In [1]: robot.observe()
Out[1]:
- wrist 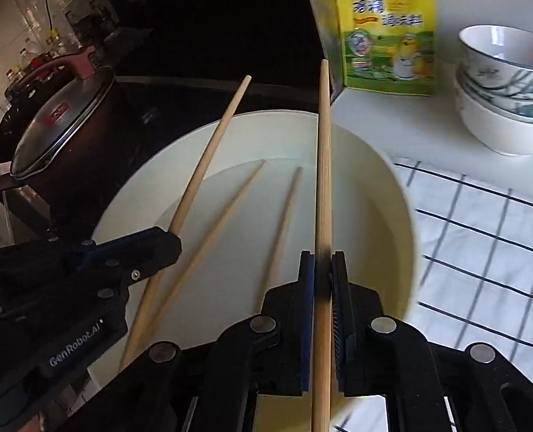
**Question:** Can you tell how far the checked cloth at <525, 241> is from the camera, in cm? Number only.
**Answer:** 20.1

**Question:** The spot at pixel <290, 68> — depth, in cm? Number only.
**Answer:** 39.6

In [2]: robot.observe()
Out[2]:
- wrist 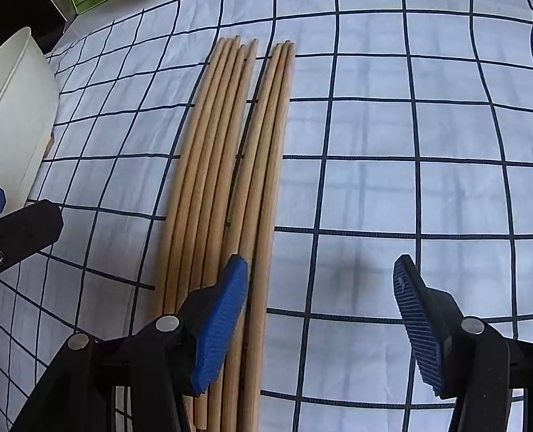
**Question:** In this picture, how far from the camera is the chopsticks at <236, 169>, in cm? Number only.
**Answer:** 16.9

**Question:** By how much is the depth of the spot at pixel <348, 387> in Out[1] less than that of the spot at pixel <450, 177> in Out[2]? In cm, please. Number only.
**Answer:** 6.7

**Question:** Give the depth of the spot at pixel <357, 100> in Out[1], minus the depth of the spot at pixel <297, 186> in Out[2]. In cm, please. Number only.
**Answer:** 22.5

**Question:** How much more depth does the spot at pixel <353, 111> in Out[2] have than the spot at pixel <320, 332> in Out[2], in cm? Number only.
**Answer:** 3.2

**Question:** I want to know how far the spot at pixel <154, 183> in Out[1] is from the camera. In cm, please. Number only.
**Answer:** 32.6

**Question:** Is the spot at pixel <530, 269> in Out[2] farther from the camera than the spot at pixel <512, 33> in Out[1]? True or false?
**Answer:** false

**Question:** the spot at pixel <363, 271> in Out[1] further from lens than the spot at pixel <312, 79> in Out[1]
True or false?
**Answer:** false

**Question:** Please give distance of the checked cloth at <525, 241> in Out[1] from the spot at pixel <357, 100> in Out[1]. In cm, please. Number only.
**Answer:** 27.2

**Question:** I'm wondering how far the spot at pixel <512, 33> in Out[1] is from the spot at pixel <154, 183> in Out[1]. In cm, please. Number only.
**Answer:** 40.9

